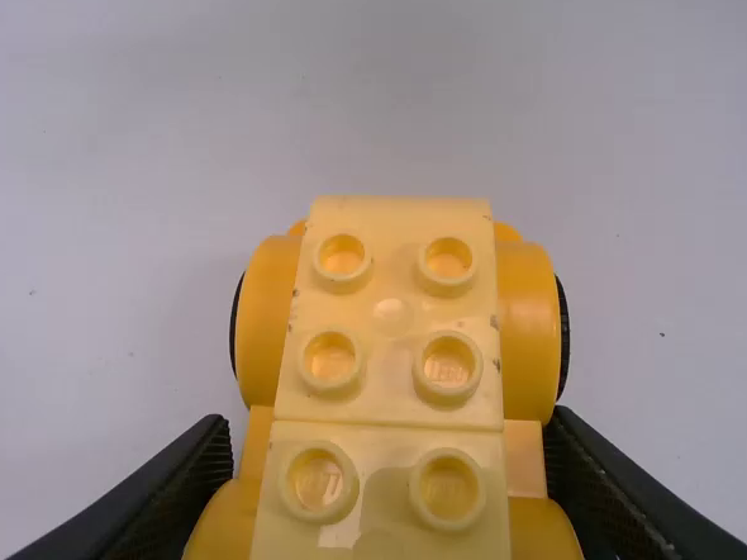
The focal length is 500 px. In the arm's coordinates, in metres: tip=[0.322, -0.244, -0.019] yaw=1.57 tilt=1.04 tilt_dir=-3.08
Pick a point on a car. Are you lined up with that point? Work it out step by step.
Car: pixel (390, 370)
Where the gripper would land if lowered straight down: (384, 440)
Error right in the picture ≈ 0.004 m
Error up in the picture ≈ 0.002 m
Picture right, in the arm's axes = (cos(yaw), sin(yaw)) = (cos(1.57), sin(1.57)) = (0.001, 1.000)
Picture up, in the arm's axes = (-sin(yaw), cos(yaw)) = (-1.000, 0.001)
Move = error right × picture right + error up × picture up = 0.004 × (0.001, 1.000) + 0.002 × (-1.000, 0.001) = (-0.002, 0.004) m
Goal = tip + move = (0.322, -0.244) + (-0.002, 0.004) = (0.320, -0.240) m
Distance to move = √((-0.002)² + 0.004²) = 0.004 m
Lined up (within 0.02 m)? 0.004 < 0.02, so yes
